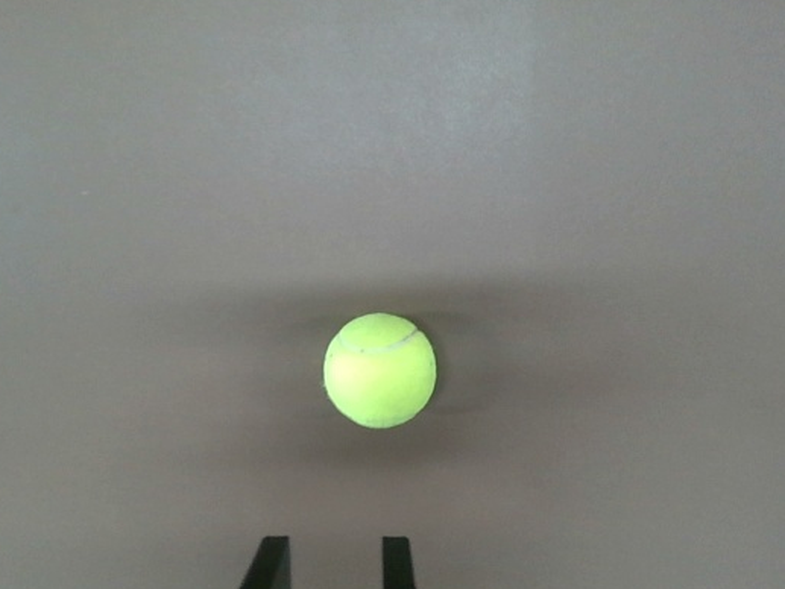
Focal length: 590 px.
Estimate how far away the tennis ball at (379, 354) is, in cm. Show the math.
Real size ≈ 6.6 cm
Opposite edges: (379, 313), (379, 427)
Size in pixels = 427 - 313 = 114 px
Distance from the camera = focal length × real size / size in pixels = 590 × 6.6 / 114 = 34.2 cm
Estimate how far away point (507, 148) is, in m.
0.337
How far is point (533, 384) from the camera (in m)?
0.376
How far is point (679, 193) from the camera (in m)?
0.339
